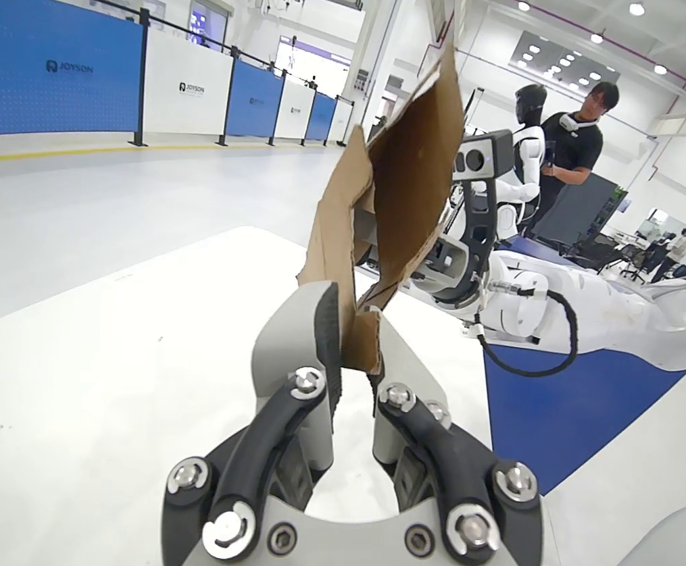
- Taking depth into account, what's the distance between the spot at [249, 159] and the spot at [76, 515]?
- Approximately 4511mm
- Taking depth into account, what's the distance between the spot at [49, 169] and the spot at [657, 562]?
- Approximately 3287mm
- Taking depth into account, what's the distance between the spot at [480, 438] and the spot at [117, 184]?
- Approximately 2860mm
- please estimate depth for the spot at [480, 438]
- Approximately 421mm
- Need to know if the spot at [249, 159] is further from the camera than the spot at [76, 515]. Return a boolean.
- True
